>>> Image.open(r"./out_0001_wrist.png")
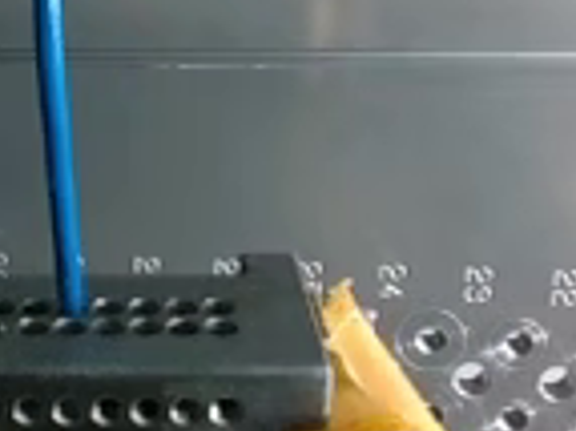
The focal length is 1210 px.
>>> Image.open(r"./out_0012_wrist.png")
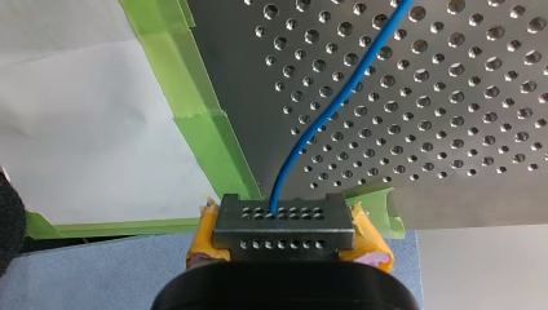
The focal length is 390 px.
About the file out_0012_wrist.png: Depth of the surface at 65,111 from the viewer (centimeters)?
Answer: 32.9 cm
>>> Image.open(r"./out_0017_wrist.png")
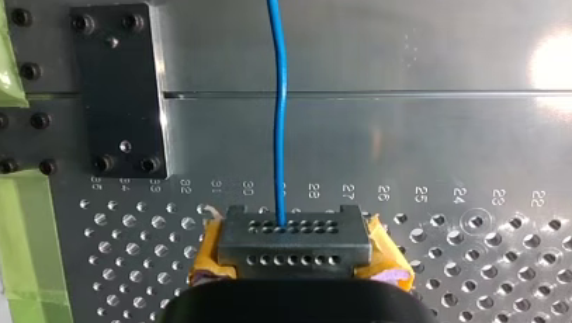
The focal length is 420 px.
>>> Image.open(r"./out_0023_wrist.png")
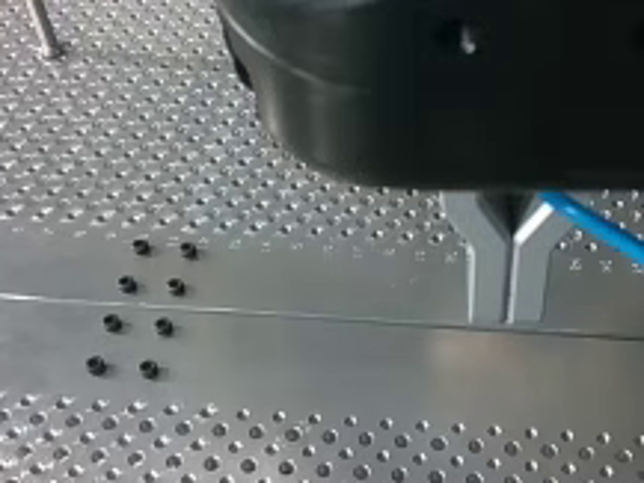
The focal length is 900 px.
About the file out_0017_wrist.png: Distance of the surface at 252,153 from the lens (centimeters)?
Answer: 24.8 cm
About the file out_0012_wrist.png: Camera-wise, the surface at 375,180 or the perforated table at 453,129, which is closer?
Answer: the perforated table at 453,129
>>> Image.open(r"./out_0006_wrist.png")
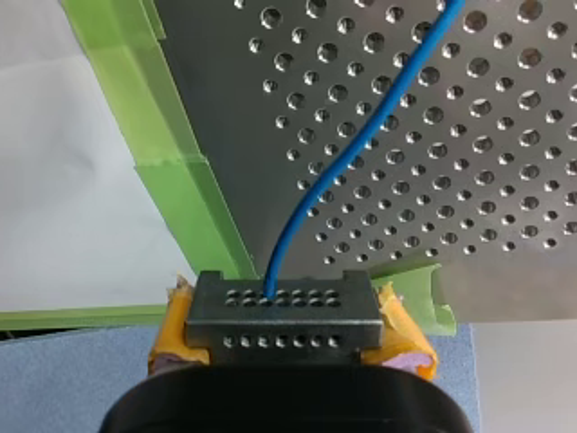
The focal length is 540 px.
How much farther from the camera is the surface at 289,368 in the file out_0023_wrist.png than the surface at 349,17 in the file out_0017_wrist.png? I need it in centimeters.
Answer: 30.5 cm
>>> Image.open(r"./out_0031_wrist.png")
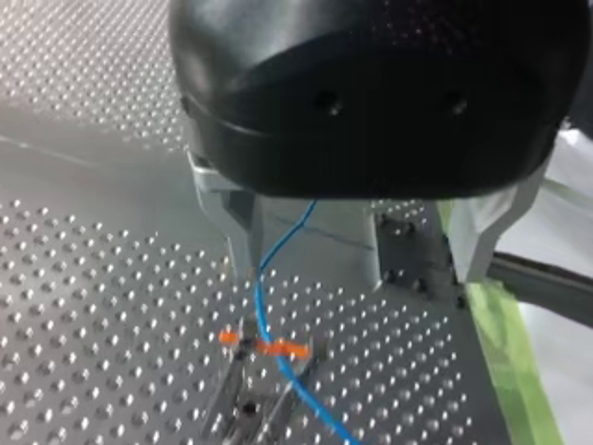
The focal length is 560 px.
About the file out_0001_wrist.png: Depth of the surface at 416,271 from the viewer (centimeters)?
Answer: 30.5 cm
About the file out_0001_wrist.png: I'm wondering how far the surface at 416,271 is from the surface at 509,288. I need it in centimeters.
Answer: 2.2 cm
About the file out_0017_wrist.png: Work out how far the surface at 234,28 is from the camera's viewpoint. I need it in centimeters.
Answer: 23.2 cm
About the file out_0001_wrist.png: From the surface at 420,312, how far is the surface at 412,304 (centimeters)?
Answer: 0.3 cm
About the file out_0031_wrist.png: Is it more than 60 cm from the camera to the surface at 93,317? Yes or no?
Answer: no
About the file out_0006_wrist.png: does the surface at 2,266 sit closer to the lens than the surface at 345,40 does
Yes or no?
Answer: no
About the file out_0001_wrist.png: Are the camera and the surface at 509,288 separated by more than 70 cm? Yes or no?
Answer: no
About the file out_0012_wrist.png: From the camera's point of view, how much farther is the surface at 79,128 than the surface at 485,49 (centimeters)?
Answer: 11.2 cm
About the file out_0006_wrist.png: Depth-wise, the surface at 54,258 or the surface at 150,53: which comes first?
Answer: the surface at 150,53
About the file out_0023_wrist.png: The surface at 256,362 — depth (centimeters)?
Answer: 53.1 cm
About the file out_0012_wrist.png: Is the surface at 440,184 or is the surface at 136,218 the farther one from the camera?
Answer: the surface at 136,218
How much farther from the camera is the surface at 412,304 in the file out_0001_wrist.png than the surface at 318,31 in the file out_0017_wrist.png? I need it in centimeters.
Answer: 8.3 cm
